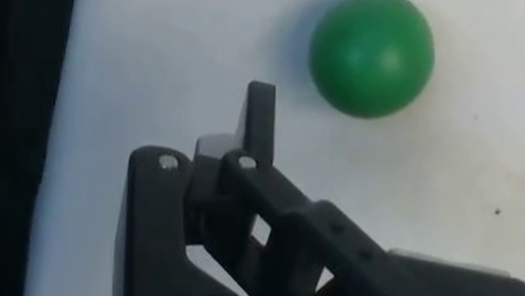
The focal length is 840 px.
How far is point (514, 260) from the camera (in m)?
0.372
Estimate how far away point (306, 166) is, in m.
0.352
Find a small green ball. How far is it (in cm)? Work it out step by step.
Location: (374, 43)
Endpoints: (315, 83), (428, 26)
Size in the image = sqrt((428 - 315)^2 + (83 - 26)^2) = 127 px
Physical size: about 4.4 cm
Depth = focal length * physical size / size in the image = 840 * 4.4 / 127 = 29.1 cm
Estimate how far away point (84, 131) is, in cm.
35.0
